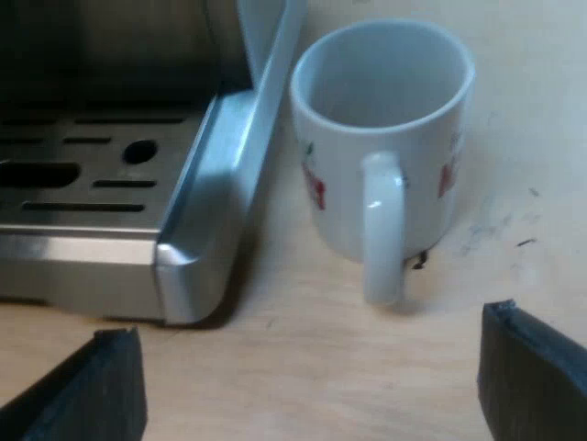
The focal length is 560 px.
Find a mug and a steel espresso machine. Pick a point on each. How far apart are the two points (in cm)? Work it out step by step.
Mug: pixel (380, 89), depth ≈ 30.4 cm
Steel espresso machine: pixel (139, 105), depth ≈ 32.9 cm
Offset across the image ≈ 13.7 cm
Depth offset = 32.9 − 30.4 = 2.5 cm
Total distance = √(offset across the image² + depth offset²) = √(13.7² + 2.5²) = 13.9 cm
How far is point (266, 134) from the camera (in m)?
0.34
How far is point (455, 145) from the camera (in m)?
0.26
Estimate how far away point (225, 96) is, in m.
0.32
